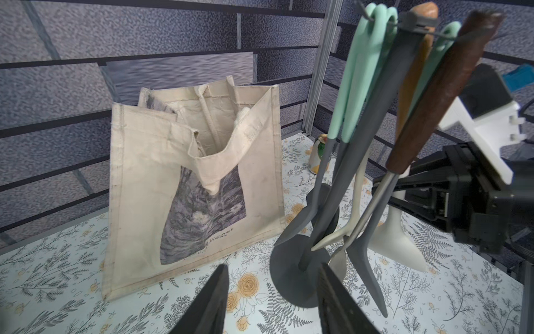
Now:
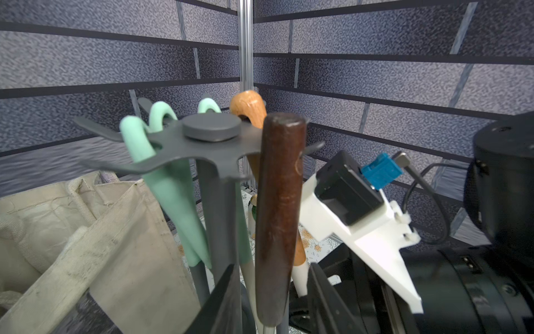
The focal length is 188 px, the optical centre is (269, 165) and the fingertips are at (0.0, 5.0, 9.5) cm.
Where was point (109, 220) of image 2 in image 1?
[259, 108]
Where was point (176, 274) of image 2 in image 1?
[273, 169]
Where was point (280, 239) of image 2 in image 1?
[444, 102]
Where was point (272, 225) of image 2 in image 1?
[444, 89]
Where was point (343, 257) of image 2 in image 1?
[440, 157]
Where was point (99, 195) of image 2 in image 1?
[235, 95]
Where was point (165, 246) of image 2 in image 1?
[273, 145]
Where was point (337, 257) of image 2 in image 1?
[434, 157]
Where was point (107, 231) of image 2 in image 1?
[258, 115]
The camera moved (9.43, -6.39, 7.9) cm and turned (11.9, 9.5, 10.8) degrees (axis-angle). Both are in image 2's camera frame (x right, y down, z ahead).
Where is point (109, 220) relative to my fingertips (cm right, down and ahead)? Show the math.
Match in image 1: (259, 108)
Lens distortion: small
Corrected for the turn = (259, 108) rotated by (-11.9, -9.5, -10.8) degrees = (221, 153)
Shift in x = 221 - 109 = 112 px
Pixels from centre = 221 - 269 = -48 px
Depth = (focal length * move right - pixels from centre * move ahead) / shift = (188 * 9.43 - (-48) * 7.9) / 112 = (1772.84 - (-379.2)) / 112 = 2152.04 / 112 = 19.2 cm
Right of the camera ≈ -16.5 cm
Down from the camera ≈ 5.2 cm
From the fingertips = (right, down, depth) - fingertips = (-16.5, 5.2, 19.2) - (0.0, 5.0, 9.5) = (-16.5, 0.2, 9.7) cm
Between the fingers? no
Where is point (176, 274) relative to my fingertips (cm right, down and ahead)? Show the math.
Match in image 1: (273, 169)
Lens distortion: small
Corrected for the turn = (273, 169) rotated by (-11.9, -9.5, -10.8) degrees = (246, 211)
Shift in x = 246 - 176 = 70 px
Pixels from centre = 246 - 269 = -23 px
Depth = (focal length * move right - pixels from centre * move ahead) / shift = (188 * 9.43 - (-23) * 7.9) / 70 = (1772.84 - (-181.7)) / 70 = 1954.54 / 70 = 27.9 cm
Right of the camera ≈ -14.0 cm
Down from the camera ≈ 15.1 cm
From the fingertips = (right, down, depth) - fingertips = (-14.0, 15.1, 27.9) - (0.0, 5.0, 9.5) = (-14.0, 10.1, 18.4) cm
Between the fingers? no
